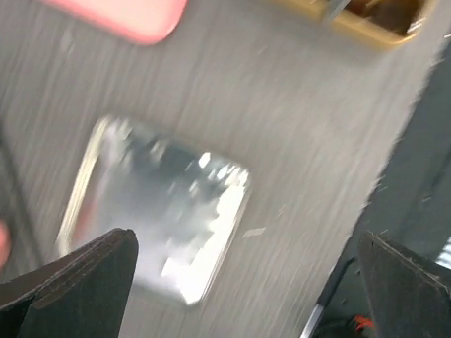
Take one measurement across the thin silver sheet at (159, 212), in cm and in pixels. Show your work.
Physical span: about 18.7 cm
Opposite edges: (76, 180), (229, 240)
Span in pixels = sqrt((229 - 76)^2 + (240 - 180)^2) = 164 px
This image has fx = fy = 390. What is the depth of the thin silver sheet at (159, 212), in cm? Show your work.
Depth = focal length * physical span / span in pixels = 390 * 18.7 / 164 = 44.5 cm
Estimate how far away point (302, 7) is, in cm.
37.3
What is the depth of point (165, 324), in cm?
46.5
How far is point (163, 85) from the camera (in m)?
0.421
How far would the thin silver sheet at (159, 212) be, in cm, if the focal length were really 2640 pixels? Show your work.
Depth = focal length * physical span / span in pixels = 2640 * 18.7 / 164 = 301.0 cm
